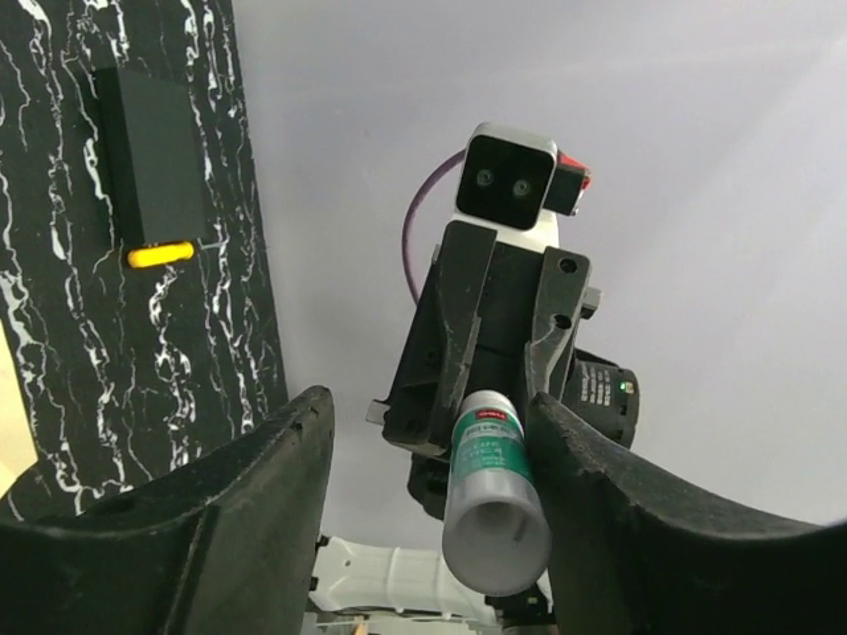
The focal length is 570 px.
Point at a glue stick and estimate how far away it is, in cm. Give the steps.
Location: (494, 525)
Edge pixels: (447, 493), (535, 493)
Size in pixels = 535 - 447 = 88 px
Real size: about 1.7 cm
Depth = focal length * real size / size in pixels = 570 * 1.7 / 88 = 11.0 cm
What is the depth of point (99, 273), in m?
0.515
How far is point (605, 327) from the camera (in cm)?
76.4
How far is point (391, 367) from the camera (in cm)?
86.6
